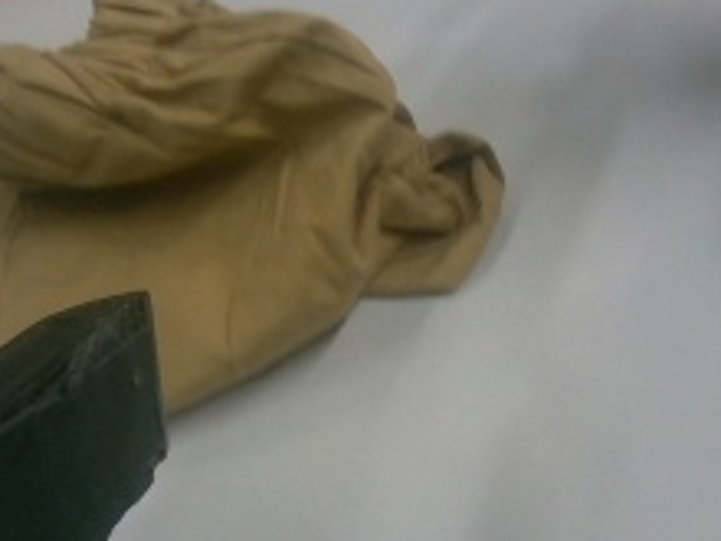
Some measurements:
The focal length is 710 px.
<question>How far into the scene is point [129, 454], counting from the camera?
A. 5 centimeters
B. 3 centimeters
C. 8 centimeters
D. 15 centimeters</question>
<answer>C. 8 centimeters</answer>
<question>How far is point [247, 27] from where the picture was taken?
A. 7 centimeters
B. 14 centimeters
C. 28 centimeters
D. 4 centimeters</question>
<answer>C. 28 centimeters</answer>
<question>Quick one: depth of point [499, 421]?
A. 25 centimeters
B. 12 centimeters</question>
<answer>A. 25 centimeters</answer>
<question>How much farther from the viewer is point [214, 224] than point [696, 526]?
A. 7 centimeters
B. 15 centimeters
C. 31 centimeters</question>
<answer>A. 7 centimeters</answer>
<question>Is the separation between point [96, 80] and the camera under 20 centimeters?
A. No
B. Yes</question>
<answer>A. No</answer>
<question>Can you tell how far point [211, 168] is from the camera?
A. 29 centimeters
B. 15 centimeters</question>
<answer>A. 29 centimeters</answer>
